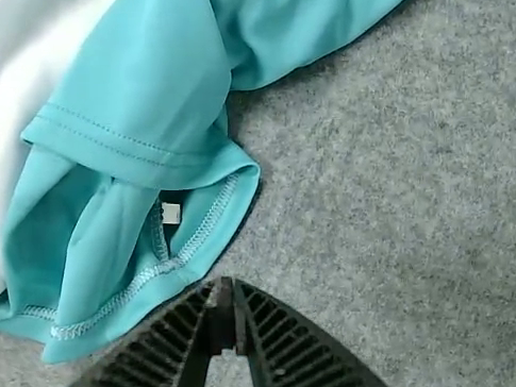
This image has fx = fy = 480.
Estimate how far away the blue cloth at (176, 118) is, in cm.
21.3
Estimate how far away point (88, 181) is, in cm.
21.2
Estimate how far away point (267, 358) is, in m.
0.098
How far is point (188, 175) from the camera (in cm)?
22.9
